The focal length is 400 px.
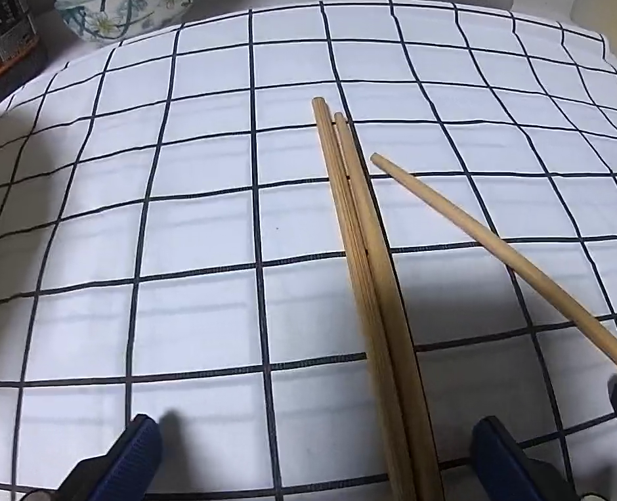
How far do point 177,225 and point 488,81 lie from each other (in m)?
0.203

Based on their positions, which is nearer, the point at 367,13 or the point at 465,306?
the point at 465,306

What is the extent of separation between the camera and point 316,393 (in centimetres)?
11.7

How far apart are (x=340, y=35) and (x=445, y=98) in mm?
78

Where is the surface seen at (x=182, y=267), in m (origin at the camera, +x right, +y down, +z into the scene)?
(-0.047, 0.006, 0.145)

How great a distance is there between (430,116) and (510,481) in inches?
6.91

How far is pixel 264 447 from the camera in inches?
4.25

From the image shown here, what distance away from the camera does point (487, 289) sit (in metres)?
0.138

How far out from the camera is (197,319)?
133mm

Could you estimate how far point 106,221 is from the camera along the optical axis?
0.524 ft

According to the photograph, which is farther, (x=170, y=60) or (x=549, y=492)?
(x=170, y=60)

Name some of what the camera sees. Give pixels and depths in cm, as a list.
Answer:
- bench (199, 236): 15.4 cm

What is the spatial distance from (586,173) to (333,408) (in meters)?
0.179

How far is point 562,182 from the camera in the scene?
0.566 feet

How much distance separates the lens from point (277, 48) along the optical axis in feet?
0.736

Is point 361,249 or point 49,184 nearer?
point 361,249

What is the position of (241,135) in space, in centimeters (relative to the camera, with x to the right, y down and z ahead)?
(-3.2, -5.6, 18.9)

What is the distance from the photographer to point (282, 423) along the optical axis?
0.368 ft
